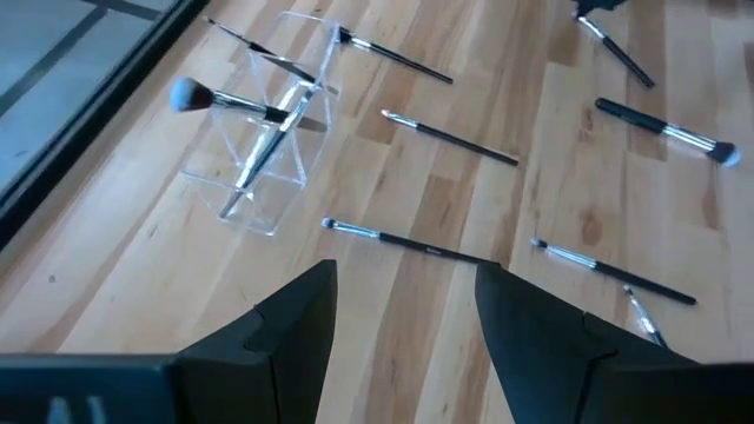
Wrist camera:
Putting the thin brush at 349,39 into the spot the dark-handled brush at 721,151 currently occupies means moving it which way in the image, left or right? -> right
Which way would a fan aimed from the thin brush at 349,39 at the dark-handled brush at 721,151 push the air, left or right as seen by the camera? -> right
